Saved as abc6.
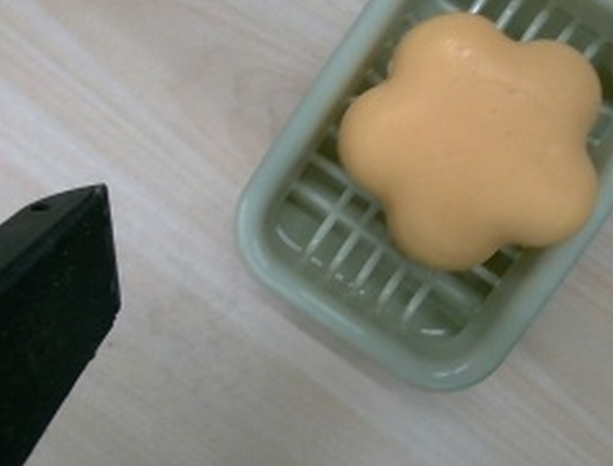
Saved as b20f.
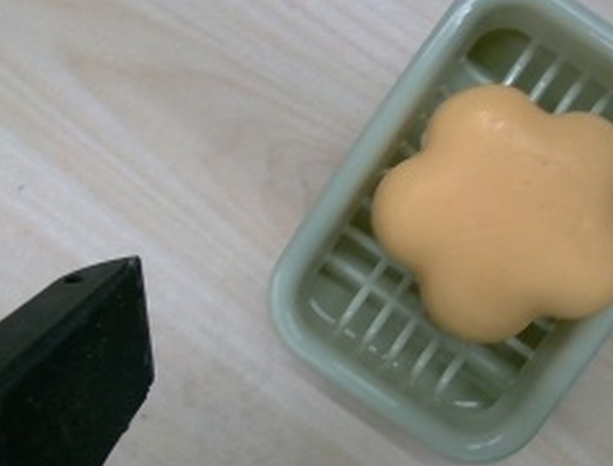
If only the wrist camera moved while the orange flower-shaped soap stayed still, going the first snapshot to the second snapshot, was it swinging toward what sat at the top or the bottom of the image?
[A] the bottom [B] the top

[B]

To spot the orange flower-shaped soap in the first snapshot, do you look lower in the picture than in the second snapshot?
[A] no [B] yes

[A]

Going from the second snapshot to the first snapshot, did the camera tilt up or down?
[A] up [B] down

[B]

